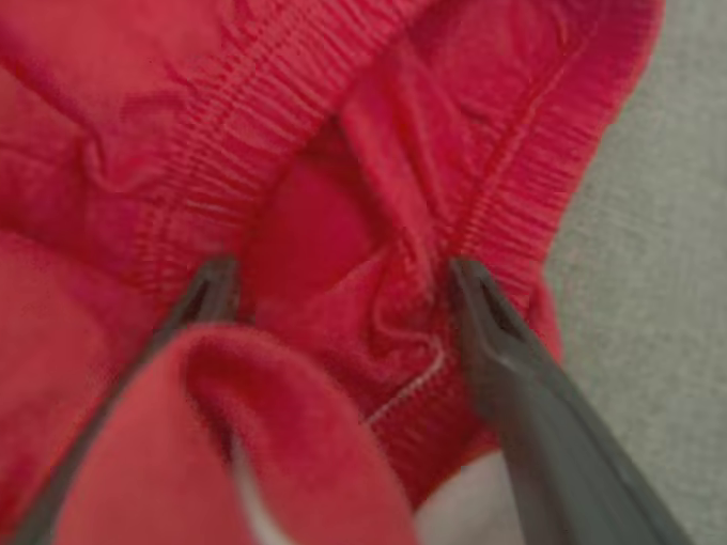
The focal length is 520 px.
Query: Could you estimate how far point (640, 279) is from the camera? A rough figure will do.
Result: about 10 centimetres
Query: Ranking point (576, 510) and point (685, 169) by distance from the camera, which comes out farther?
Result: point (685, 169)
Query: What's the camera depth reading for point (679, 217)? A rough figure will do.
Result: about 11 centimetres
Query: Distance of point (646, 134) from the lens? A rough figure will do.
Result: about 11 centimetres
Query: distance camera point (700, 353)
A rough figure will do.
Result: about 10 centimetres
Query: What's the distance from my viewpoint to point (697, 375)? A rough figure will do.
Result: about 10 centimetres
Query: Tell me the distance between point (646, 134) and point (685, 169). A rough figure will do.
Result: about 1 centimetre
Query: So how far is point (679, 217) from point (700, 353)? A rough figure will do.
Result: about 3 centimetres
